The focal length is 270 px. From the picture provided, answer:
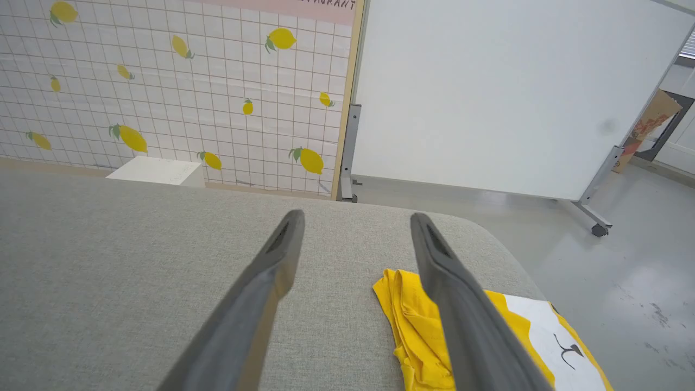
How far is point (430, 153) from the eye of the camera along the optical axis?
1.067m

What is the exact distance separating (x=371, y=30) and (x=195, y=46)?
1.693 ft

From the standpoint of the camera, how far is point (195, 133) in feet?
2.783

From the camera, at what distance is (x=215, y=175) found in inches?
36.54

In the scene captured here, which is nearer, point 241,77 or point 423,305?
point 423,305

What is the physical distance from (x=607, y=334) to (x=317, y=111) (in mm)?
1053

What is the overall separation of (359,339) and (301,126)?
70.4cm

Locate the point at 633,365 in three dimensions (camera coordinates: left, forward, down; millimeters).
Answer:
(-744, 656, 445)

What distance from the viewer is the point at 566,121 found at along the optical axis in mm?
1005

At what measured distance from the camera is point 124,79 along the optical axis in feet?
2.472

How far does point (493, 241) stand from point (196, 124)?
863 millimetres

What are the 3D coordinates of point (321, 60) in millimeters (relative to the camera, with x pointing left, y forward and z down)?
(73, 744, -373)

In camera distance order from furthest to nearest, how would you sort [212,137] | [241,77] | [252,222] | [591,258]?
[591,258], [212,137], [241,77], [252,222]

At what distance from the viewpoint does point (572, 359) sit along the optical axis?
25.1 cm

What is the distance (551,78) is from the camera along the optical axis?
36.26 inches

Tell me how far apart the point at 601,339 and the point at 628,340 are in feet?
0.288

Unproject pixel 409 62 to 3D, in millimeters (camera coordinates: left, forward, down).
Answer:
(-204, 887, -440)

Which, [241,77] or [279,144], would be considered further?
[279,144]

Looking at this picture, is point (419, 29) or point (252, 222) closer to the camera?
point (252, 222)

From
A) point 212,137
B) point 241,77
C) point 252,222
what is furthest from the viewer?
point 212,137

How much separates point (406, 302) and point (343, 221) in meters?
0.168

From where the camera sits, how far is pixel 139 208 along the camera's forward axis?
1.159 feet

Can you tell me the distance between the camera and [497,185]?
1.153 meters
